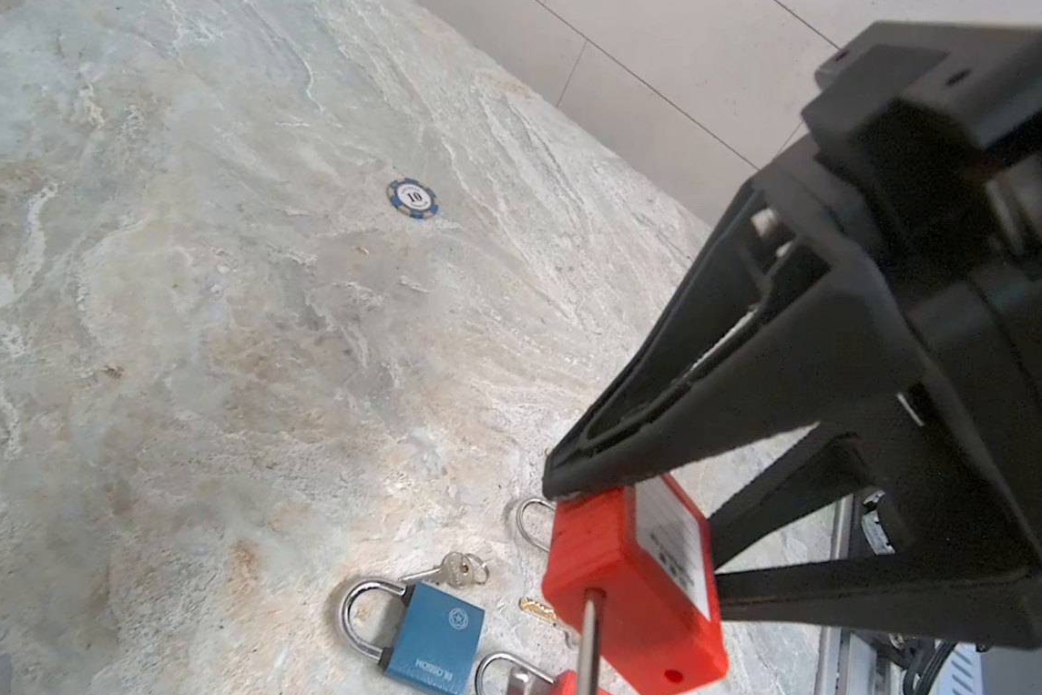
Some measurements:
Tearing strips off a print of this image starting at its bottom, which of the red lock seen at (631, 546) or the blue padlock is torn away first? The blue padlock
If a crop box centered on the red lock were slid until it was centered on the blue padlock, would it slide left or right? Left
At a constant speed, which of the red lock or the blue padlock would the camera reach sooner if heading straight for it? The red lock
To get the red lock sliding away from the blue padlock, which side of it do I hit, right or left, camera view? Left
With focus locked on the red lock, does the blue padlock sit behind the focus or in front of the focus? Behind the focus
